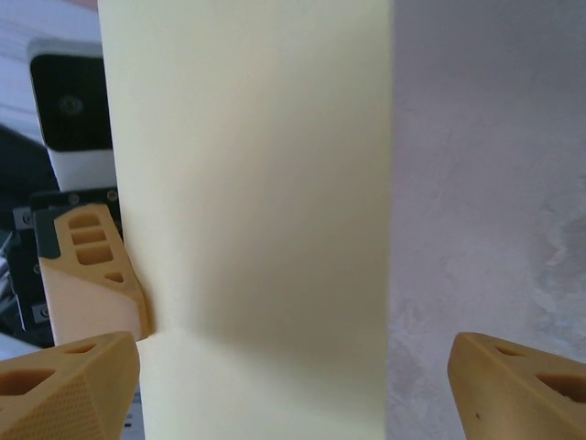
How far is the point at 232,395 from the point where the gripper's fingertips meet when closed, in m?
0.029

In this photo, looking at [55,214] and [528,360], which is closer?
[528,360]

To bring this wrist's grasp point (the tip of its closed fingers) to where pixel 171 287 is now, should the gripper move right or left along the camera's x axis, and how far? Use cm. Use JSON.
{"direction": "left", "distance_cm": 3.6}

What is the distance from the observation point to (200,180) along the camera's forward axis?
0.314ft

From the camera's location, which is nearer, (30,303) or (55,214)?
(55,214)

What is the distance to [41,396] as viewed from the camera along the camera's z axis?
0.062m

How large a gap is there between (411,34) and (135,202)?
402 mm

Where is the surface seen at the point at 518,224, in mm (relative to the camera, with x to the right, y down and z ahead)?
(162, 4, 254)

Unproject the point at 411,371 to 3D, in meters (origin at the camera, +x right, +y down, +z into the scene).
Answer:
(0.108, 0.137, 0.320)

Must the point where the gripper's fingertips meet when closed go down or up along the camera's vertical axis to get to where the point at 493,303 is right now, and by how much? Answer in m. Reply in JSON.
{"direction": "down", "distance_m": 0.029}

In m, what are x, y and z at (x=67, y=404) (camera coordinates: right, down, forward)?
(-0.042, 0.035, 0.067)

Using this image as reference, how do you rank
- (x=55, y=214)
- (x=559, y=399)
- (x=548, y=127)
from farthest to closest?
(x=548, y=127) → (x=55, y=214) → (x=559, y=399)

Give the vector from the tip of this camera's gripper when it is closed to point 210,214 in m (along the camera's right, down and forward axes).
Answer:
(-0.022, -0.035, 0.002)

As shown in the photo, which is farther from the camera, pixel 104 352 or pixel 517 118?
pixel 517 118

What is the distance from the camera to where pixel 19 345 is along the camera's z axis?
10.19 inches

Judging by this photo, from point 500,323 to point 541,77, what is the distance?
17.9 centimetres

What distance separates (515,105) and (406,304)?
191 millimetres

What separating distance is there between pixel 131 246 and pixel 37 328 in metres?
0.091

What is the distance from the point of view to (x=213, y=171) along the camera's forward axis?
9.3 cm

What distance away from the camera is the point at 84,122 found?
157 millimetres

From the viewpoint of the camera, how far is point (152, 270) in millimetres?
111

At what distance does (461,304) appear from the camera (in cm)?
28.6

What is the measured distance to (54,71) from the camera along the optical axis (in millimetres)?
141

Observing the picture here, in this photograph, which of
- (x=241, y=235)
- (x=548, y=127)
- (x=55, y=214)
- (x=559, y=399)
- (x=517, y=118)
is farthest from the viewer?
(x=517, y=118)

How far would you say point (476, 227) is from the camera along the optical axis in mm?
286

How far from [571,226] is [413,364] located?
172 millimetres

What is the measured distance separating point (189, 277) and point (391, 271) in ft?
0.985
